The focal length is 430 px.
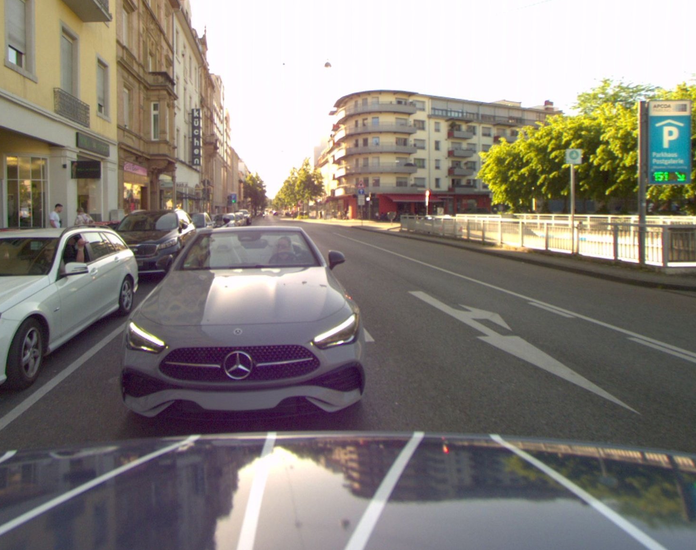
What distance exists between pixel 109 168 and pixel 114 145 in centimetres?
110

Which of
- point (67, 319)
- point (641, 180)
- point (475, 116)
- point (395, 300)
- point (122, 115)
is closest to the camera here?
point (67, 319)

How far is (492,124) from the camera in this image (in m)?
72.1

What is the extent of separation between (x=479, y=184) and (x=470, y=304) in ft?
223

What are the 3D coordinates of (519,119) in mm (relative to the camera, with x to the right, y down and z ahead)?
(27597, -26028, 75210)

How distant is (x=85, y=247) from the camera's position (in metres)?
5.41

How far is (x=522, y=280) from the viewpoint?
1123cm

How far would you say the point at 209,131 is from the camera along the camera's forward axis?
148 ft

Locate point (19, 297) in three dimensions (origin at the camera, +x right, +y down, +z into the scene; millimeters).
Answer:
(-3227, 249, 3840)

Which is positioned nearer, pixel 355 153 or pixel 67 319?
pixel 67 319

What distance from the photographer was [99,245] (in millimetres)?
5963

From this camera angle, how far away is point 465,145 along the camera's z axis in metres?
69.3

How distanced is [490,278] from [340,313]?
27.9 ft

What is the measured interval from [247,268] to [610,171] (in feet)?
97.8

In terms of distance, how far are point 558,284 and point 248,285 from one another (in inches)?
347

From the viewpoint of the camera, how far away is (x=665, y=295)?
391 inches

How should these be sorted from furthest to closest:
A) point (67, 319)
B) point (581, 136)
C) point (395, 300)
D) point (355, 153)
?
point (355, 153) > point (581, 136) > point (395, 300) > point (67, 319)

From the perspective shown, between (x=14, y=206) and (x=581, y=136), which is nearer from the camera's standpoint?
(x=14, y=206)

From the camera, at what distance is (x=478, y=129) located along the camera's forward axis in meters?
70.6

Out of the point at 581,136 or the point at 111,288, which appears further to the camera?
the point at 581,136

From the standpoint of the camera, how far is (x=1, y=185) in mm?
11402

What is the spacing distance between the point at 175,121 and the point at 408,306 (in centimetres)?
2619

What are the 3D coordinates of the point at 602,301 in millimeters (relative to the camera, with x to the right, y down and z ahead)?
(4571, 401, 9146)
